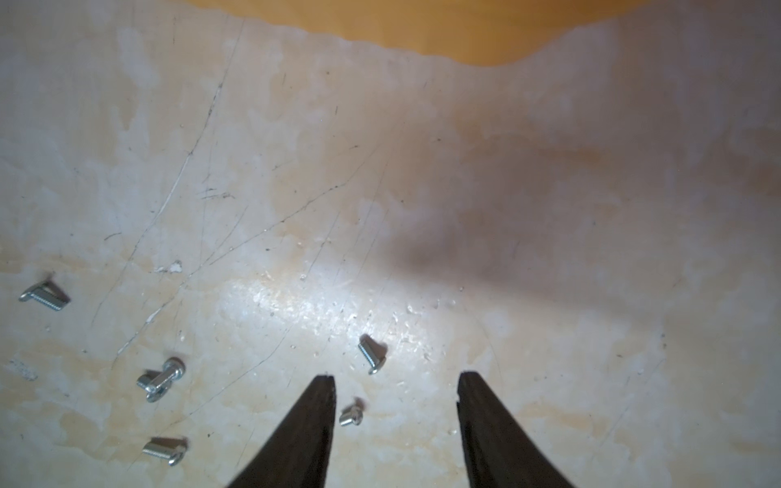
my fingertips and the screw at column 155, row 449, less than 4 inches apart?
No.
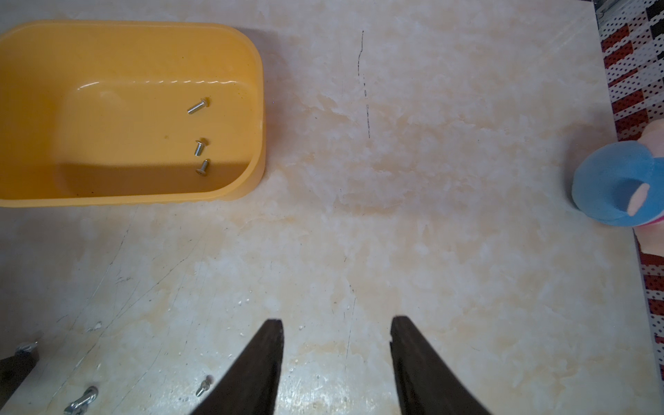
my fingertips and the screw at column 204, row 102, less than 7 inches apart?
No.
